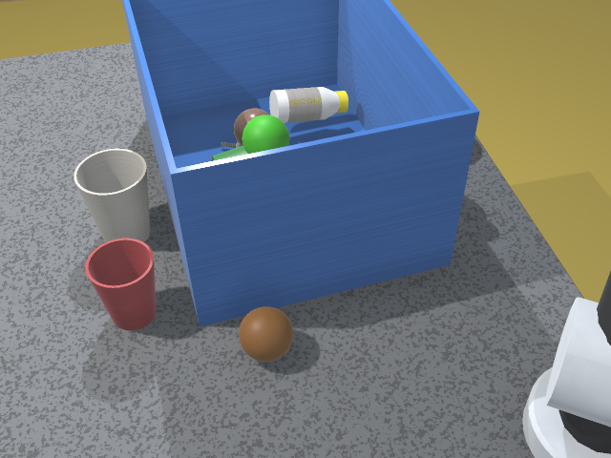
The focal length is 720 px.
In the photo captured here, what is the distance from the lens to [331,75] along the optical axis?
110.2 cm

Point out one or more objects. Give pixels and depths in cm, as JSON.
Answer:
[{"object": "cup", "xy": [121, 205], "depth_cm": 81.4}, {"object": "ball", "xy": [265, 334], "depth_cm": 72.1}]

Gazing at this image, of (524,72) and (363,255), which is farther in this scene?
(524,72)

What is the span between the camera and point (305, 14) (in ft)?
3.336

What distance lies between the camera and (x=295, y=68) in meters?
1.073

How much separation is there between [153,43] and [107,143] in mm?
157

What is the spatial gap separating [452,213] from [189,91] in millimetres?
455

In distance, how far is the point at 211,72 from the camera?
1035 mm

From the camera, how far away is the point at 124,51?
1.197 m

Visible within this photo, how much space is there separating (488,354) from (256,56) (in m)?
0.540

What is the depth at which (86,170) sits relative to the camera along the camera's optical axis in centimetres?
84.3

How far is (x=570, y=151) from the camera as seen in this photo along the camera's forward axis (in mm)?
2316

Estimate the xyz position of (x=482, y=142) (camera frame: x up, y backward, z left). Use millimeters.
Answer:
(281, -2353, -576)

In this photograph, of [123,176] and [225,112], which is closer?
[123,176]

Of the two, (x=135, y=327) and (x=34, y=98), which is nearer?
(x=135, y=327)

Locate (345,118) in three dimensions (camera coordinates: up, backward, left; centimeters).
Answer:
(16.1, -105.2, -5.8)

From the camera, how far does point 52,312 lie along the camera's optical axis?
2.654 feet

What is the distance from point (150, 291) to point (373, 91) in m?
0.407
